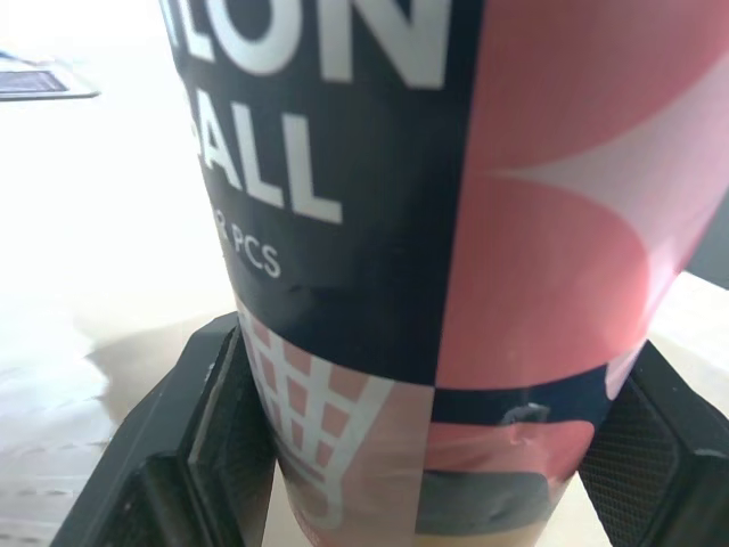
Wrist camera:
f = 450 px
How far does the camera sit from the spot at pixel 514,169? Measure in centimetres. Reply in plain English. -> Estimated at 4.0 cm.
What's the camera depth reading for the spot at pixel 353,491? Measure in centimetres. Reply in plain English. -> Roughly 6.1 cm from the viewpoint.
Is the spot at pixel 349,445 less than 10 cm away from where the picture was taken? Return a boolean. -> True
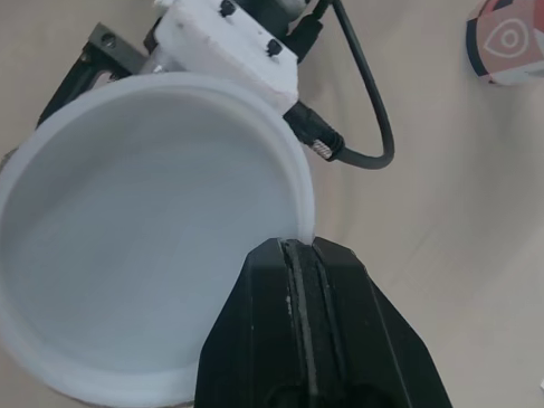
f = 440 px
How far does the camera sit from the spot at pixel 96,306? Measure in centimetres. Reply in plain English. -> Estimated at 10.1 cm.
What's the camera depth reading for the white lid at 141,275? Measure in centimetres. Reply in plain English. -> Roughly 10.8 cm from the viewpoint.
Is the spot at pixel 10,178 less than 20 cm away from where the picture was taken? Return a boolean. -> True
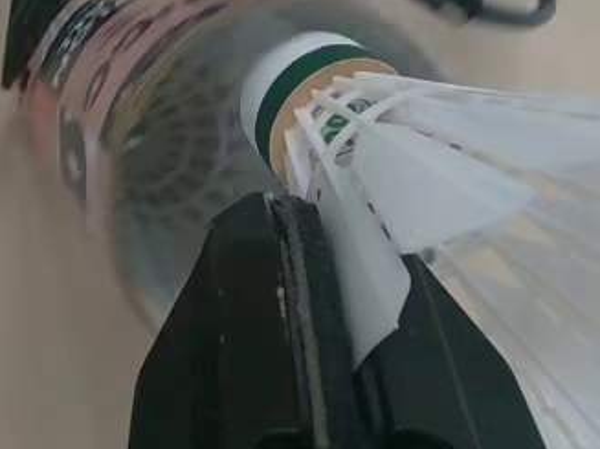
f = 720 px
How far does the camera sit from the spot at pixel 24,284? Measure in centimetres. Reply in plain English. -> Estimated at 22.7 cm.
What's the camera depth reading for the spot at pixel 85,26? Measure in centimetres. Reply in plain English. -> Roughly 17.4 cm from the viewpoint.
Is the spot at pixel 206,24 less than 31 cm away from where the picture was taken? Return a boolean. -> True
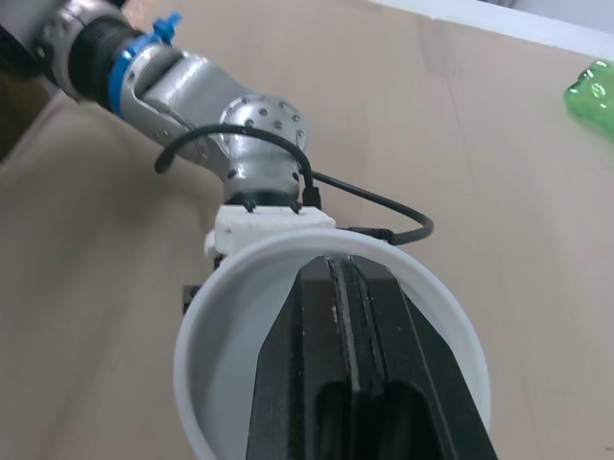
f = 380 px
How far does the camera sit from the white lid at 230,356? Measure in centimetres. Reply in plain English. -> Estimated at 9.0 cm.
What's the camera depth reading for the spot at pixel 238,141? Measure in centimetres. Reply in plain English. -> Roughly 21.3 cm from the viewpoint.
Is the spot at pixel 132,149 less than 10 cm away from where the picture was taken? Return a boolean. -> False
